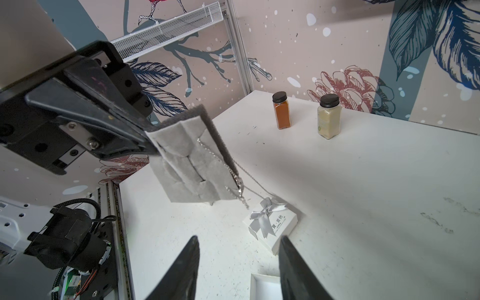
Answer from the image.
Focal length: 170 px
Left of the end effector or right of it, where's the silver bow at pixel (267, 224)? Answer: Right.
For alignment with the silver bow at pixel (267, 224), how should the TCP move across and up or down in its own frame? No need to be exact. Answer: Right by 2in, then down by 7in.
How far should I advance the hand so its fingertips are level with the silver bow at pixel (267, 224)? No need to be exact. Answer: 6in.
